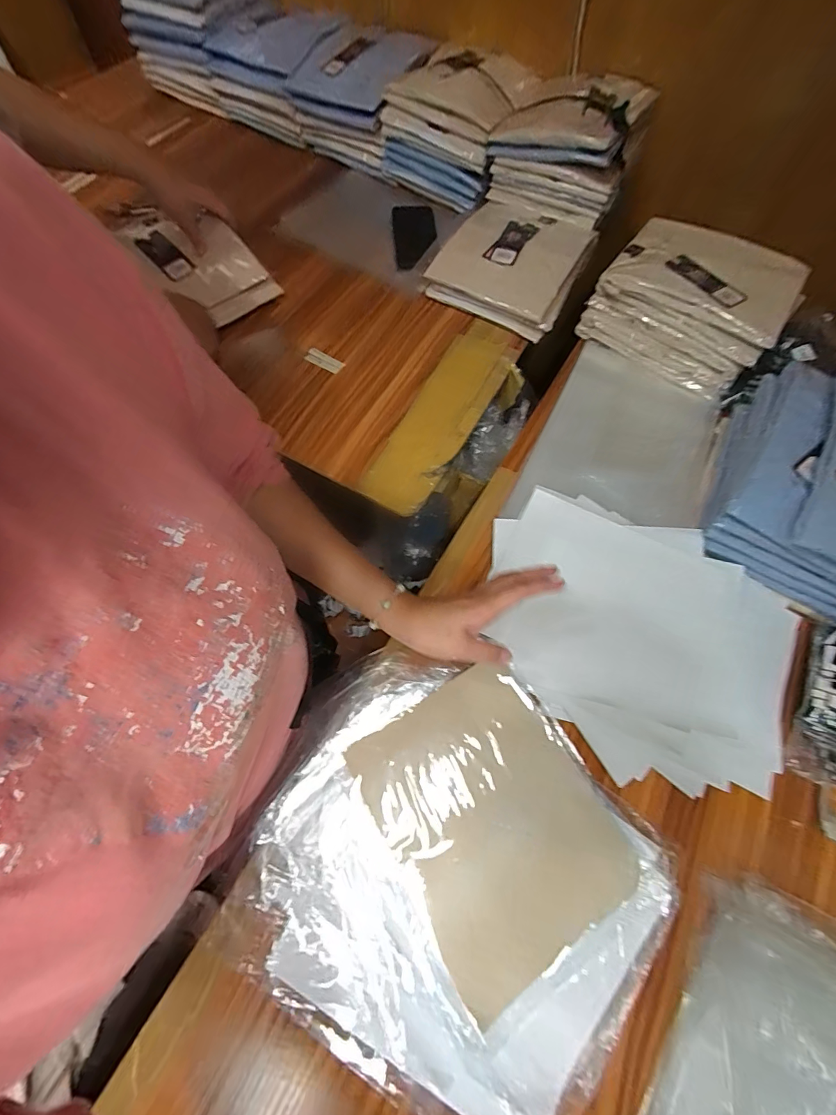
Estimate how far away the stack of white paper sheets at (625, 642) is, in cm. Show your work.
Opposite edges: (621, 519), (621, 787)
True size ≈ 30.7 cm
Apparent size = 787 - 519 = 268 px
Focal length ≈ 430 px
Depth = focal length · true size / apparent size = 430 · 30.7 / 268 = 49.3 cm
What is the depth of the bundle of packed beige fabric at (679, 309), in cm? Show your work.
Opposite edges: (612, 261), (776, 342)
True size ≈ 29.0 cm
Apparent size = √((776 - 612)² + (342 - 261)²) = 183 px
Depth = focal length · true size / apparent size = 430 · 29.0 / 183 = 68.1 cm
